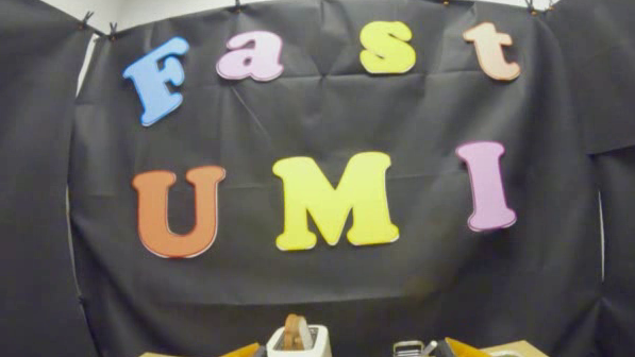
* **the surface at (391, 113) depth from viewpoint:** 1055mm
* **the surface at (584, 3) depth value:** 839mm
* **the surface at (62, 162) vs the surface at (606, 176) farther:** The surface at (62, 162)
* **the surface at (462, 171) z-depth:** 967mm
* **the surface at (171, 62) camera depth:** 1192mm
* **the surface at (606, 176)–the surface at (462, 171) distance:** 517mm
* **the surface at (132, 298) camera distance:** 971mm
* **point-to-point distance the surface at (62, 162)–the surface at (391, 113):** 1198mm
